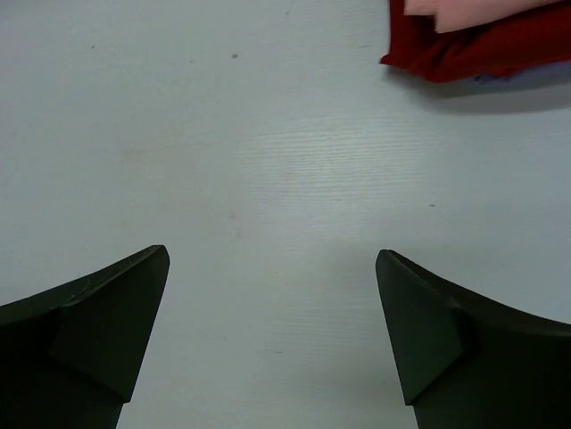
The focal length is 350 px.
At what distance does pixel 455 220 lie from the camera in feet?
1.048

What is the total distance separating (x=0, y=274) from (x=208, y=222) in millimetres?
332

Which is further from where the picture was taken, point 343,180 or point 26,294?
point 26,294

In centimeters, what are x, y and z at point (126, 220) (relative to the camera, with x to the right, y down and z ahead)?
(-19.6, 0.1, 42.7)

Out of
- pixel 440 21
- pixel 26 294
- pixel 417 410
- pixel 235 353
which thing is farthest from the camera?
pixel 26 294

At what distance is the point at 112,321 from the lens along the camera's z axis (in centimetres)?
10.5

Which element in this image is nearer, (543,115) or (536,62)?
(536,62)

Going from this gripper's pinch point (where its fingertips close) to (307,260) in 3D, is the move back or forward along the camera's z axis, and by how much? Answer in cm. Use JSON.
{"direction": "forward", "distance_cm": 20.8}

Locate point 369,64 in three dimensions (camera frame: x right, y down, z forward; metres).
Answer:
(0.086, -0.158, 0.354)

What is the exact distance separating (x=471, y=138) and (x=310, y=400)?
0.295 m

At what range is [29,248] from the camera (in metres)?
0.470

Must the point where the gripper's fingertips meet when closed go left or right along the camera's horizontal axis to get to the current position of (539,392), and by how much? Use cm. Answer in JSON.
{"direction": "right", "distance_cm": 5.0}

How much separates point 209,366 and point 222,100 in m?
0.298

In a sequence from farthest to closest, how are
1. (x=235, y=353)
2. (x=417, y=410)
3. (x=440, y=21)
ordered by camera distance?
(x=235, y=353)
(x=440, y=21)
(x=417, y=410)

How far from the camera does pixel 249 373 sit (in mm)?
367

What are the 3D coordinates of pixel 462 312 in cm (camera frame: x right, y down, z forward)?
(4.2, 2.2, 8.2)

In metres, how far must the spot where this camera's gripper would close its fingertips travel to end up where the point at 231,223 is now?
0.242

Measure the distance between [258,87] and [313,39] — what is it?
0.254 feet

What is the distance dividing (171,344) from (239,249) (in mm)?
137

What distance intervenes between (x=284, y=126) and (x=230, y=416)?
0.315 meters

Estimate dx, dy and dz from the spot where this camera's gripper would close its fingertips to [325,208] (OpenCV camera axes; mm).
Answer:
(46, -28, 206)

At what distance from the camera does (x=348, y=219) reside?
13.71 inches

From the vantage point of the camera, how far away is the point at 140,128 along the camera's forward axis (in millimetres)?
431

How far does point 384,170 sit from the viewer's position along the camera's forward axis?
342 millimetres

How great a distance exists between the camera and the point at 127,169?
17.00 inches

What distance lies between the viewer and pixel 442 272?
12.56 inches
